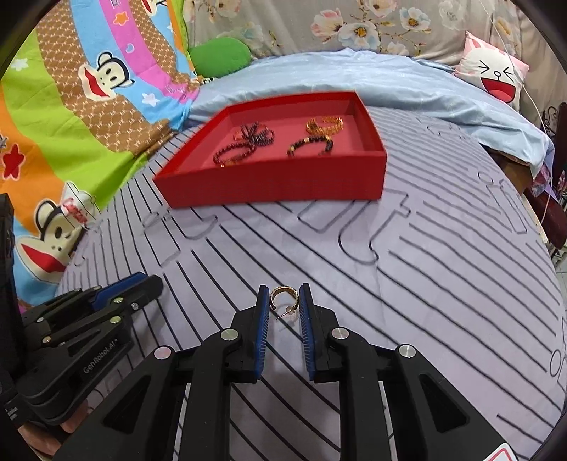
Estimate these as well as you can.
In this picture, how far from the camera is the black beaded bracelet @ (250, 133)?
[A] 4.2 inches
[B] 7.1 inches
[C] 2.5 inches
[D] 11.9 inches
[D] 11.9 inches
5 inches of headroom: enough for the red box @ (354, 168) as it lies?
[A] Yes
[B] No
[A] Yes
